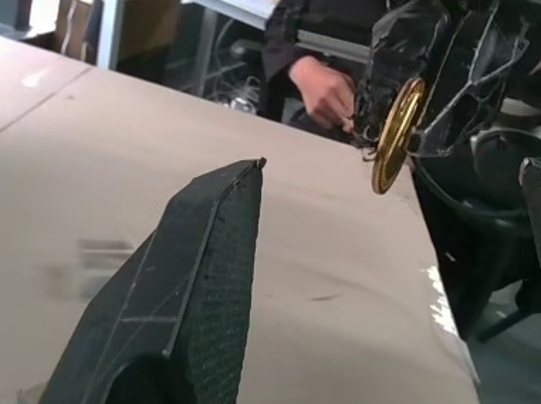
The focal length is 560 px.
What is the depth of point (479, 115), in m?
0.147
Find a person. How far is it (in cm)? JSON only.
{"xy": [342, 17], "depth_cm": 93.4}
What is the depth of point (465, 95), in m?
0.132
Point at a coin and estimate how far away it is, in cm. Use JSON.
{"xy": [396, 132], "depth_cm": 12.2}
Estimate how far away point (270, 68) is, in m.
0.968
